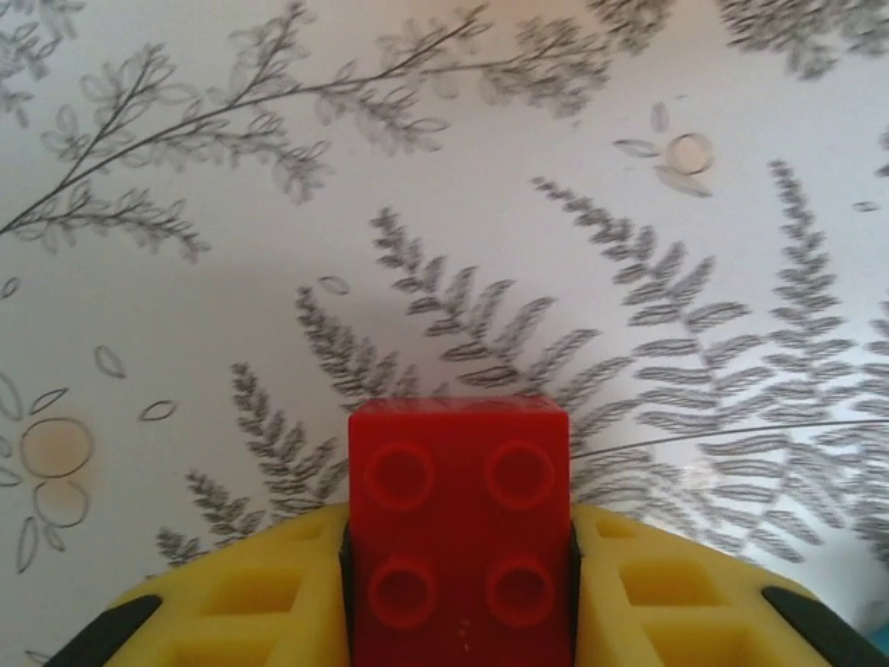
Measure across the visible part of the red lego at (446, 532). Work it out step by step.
Real span ≈ 3.2 cm
Edge pixels: (350, 534), (569, 531)
Span in the image = √((569 − 350)² + (534 − 531)²) = 219 px
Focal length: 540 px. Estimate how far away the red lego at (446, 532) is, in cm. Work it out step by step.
Depth = focal length × real span / span in the image = 540 × 3.2 / 219 = 7.9 cm
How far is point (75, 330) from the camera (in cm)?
9.6
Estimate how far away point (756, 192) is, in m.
0.097
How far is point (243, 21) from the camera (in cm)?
9.6
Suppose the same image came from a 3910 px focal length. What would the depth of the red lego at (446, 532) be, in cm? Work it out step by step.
Depth = focal length × real span / span in the image = 3910 × 3.2 / 219 = 57.1 cm
